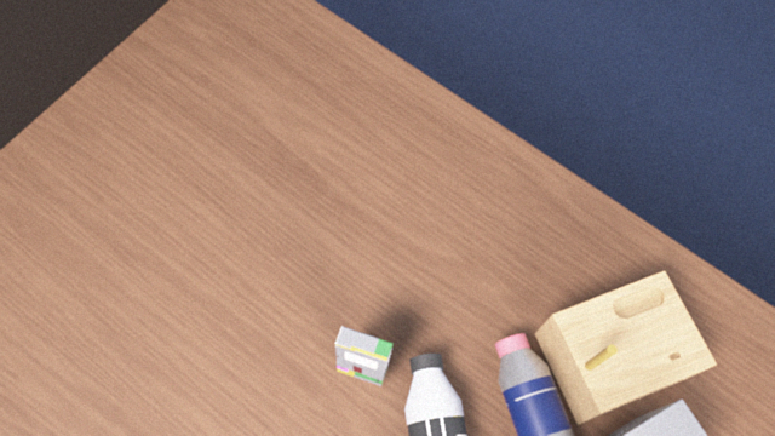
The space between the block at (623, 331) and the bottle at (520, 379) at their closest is 1.1 cm.
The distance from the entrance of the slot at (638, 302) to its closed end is 0.8 cm.
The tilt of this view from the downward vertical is 23°.
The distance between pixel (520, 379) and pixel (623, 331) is 10.1 cm.
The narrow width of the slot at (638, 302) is 1.9 cm.
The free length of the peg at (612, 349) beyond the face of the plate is 6.2 cm.
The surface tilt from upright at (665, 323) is 90°.
